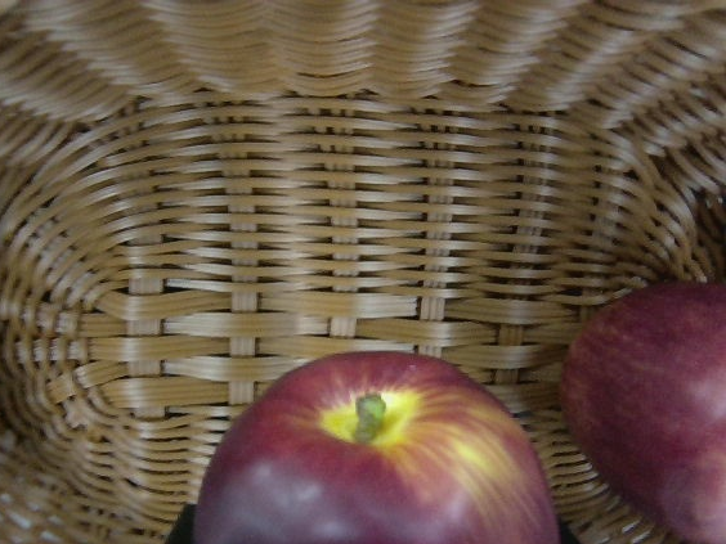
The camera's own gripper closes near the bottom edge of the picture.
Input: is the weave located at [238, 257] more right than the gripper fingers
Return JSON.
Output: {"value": false}
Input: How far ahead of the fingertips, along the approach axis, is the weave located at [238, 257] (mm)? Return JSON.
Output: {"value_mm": 50}
